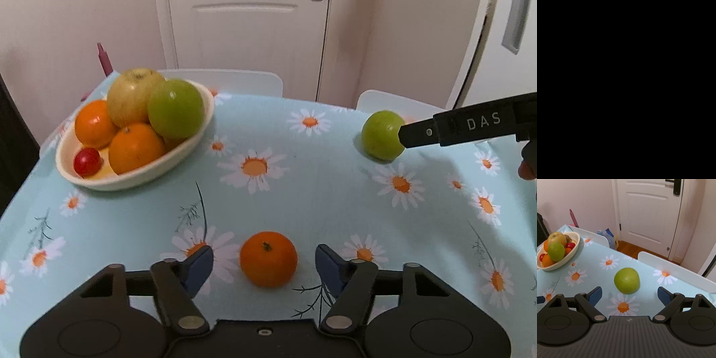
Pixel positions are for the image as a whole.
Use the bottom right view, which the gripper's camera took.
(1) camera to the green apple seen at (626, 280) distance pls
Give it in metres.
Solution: 0.19
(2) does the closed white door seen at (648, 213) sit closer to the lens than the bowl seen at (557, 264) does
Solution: No.
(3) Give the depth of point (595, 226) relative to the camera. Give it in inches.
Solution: 44
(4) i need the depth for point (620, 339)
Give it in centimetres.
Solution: 4
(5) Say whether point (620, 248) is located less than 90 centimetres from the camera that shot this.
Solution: No.
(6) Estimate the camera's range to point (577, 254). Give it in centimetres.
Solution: 31
